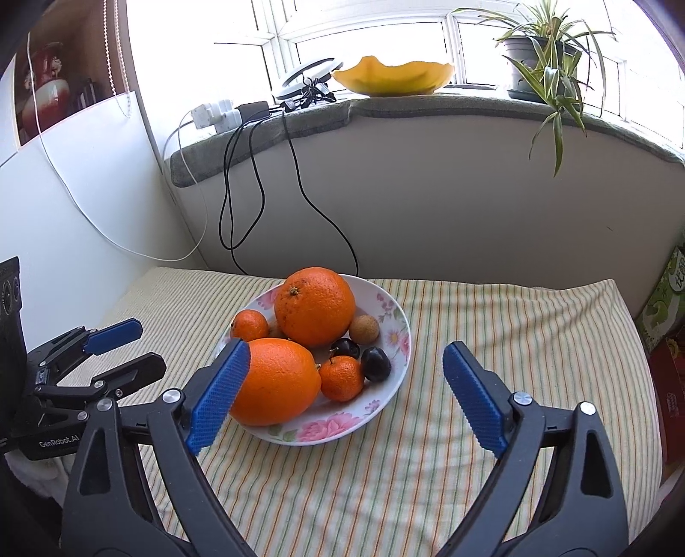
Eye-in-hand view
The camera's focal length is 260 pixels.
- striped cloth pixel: (492, 309)
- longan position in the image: (364, 329)
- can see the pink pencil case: no
